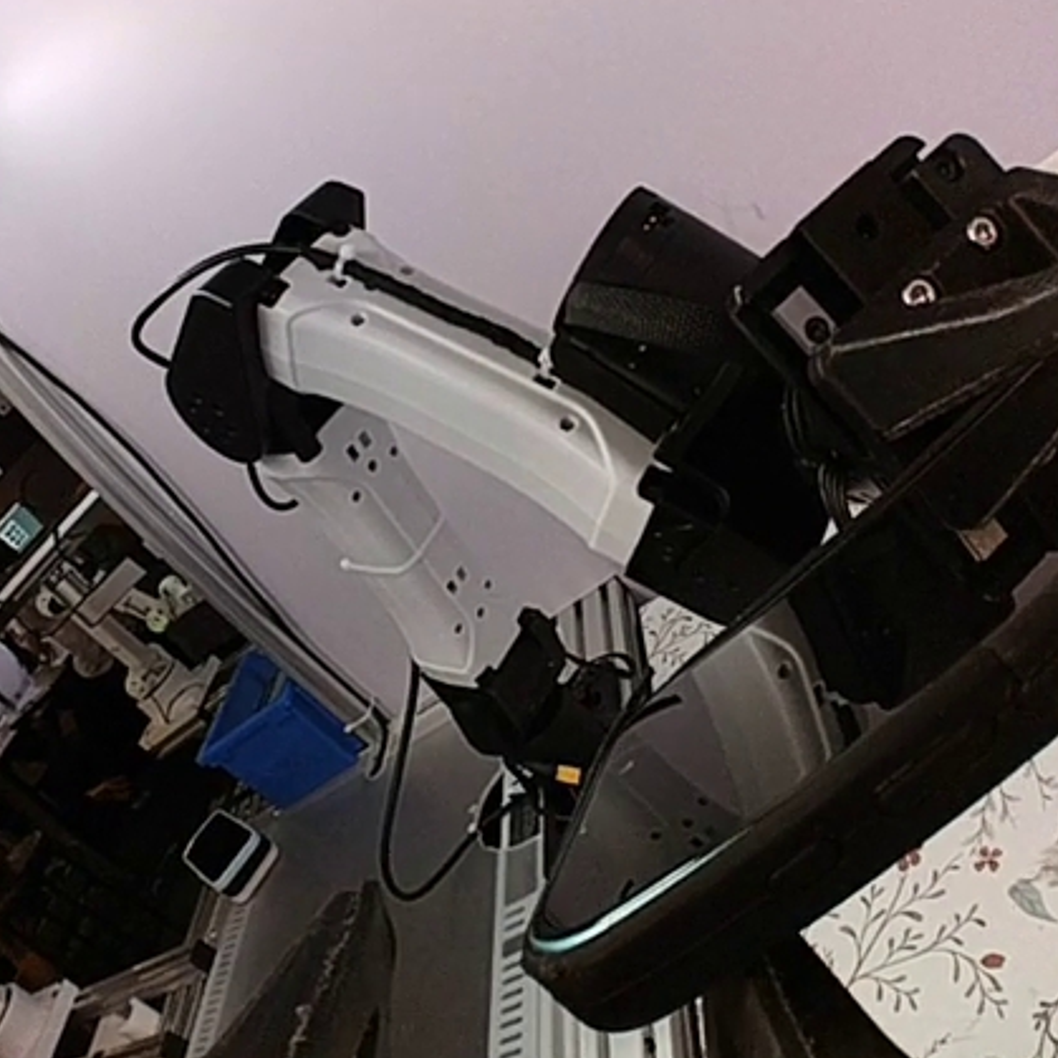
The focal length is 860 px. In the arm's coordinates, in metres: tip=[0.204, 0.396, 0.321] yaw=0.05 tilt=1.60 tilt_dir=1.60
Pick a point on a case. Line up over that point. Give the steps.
Case: at (1034, 642)
Going straight down, the gripper lands: below the picture
Gap right in the picture: about 0.060 m
Gap up in the picture: about -0.018 m, after correcting for the viewing angle (in raw pixels, the point is above the landing spot)
Picture right, in the arm's axes = (cos(yaw), sin(yaw)) = (cos(0.05), sin(0.05)) = (0.999, 0.050)
Picture up, in the arm's axes = (-sin(yaw), cos(yaw)) = (-0.050, 0.999)
Move = gap right * picture right + gap up * picture up = 0.060 * (0.999, 0.050) + (-0.018) * (-0.050, 0.999) = (0.061, -0.015) m
Target = tip + move = (0.204, 0.396) + (0.061, -0.015) = (0.265, 0.381) m
Length of the move = sqrt(0.061^2 + (-0.015)^2) = 0.063 m
Lined up to begin with (within 0.02 m)? 0.063 >= 0.02, so no
